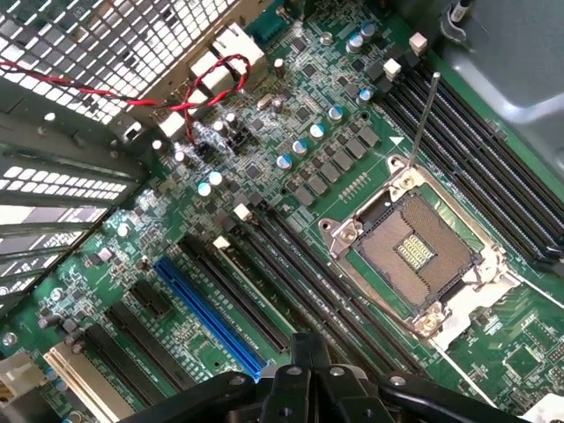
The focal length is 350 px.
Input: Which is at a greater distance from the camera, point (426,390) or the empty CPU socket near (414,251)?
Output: the empty CPU socket near (414,251)
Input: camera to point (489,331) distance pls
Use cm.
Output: 20.6 centimeters
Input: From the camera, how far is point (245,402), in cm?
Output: 9.7 centimeters
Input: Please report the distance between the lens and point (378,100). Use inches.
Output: 8.0 inches
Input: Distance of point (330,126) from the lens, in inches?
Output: 8.2 inches
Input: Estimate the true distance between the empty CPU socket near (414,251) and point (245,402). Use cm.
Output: 14.6 centimeters
